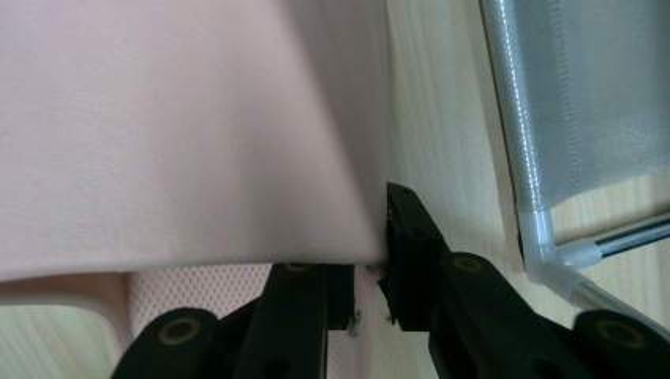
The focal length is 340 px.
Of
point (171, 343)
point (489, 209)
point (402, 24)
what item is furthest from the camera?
point (489, 209)

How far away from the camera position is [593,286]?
135mm

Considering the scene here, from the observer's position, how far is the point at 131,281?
132 millimetres

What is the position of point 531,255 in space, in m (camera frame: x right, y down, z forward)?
(0.086, 0.029, 0.149)

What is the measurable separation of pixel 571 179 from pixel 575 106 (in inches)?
1.19

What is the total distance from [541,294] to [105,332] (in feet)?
0.609

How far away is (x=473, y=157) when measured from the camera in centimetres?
14.1

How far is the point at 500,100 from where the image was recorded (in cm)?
13.6

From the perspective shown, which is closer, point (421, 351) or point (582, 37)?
point (582, 37)

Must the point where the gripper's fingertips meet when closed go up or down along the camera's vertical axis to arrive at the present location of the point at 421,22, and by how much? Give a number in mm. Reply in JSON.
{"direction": "up", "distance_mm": 68}

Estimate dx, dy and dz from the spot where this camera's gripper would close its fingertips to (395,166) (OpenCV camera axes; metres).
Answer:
(0.016, -0.016, 0.027)

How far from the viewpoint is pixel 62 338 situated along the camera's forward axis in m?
0.142

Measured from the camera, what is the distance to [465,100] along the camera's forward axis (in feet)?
0.444

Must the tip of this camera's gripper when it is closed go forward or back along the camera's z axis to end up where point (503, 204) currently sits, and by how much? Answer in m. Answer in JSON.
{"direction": "forward", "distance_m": 0.035}

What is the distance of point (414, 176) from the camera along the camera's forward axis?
5.54 inches

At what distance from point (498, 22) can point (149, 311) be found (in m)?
0.176

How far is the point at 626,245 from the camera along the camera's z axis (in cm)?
15.5

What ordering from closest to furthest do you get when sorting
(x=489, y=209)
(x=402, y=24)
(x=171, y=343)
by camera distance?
(x=171, y=343) → (x=402, y=24) → (x=489, y=209)

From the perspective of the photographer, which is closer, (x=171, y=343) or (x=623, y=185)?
(x=171, y=343)

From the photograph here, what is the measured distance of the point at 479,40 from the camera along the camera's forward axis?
0.130 metres

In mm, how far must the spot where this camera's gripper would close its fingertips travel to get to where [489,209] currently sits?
67

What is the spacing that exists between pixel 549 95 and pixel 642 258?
0.094 m

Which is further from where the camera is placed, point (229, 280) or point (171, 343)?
point (229, 280)

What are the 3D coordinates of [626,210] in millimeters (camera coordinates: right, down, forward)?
(130, 10, 152)

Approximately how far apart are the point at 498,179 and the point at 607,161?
0.157ft

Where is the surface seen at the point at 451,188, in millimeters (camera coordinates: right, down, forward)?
(49, 0, 143)

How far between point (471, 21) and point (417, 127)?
0.143ft
